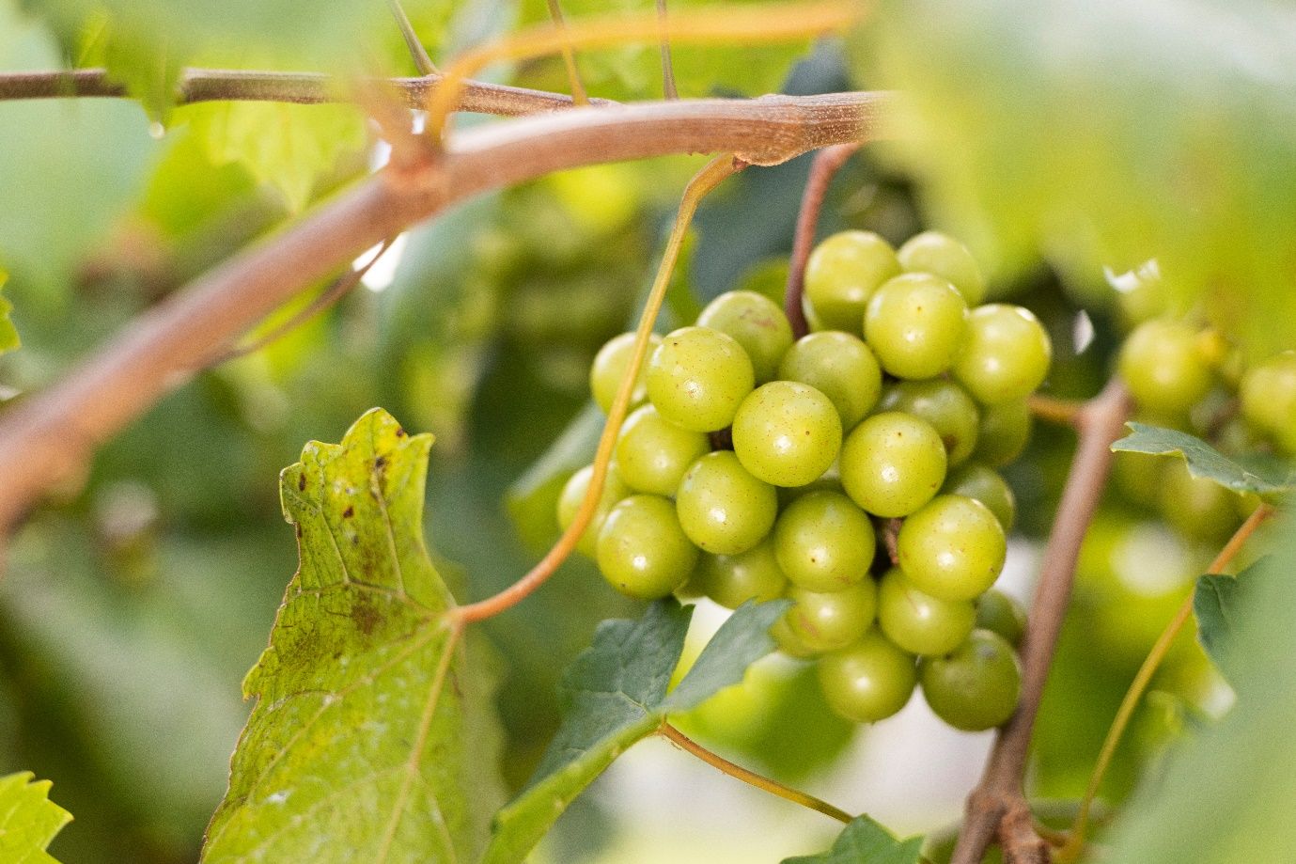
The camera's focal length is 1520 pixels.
Distance from the green grape located at (892, 463) to the grape cluster located at (838, 472)? Straight-line distance, the grape cluster located at (838, 472) to the green grape located at (892, 463): 0.7 inches.
How wide is the green grape located at (892, 463) from the gripper's point of view? The physical width of the green grape located at (892, 463) comes out to 0.7 inches.
Can I get the width of the grape cluster located at (838, 472)? The grape cluster located at (838, 472) is roughly 3.2 inches across.
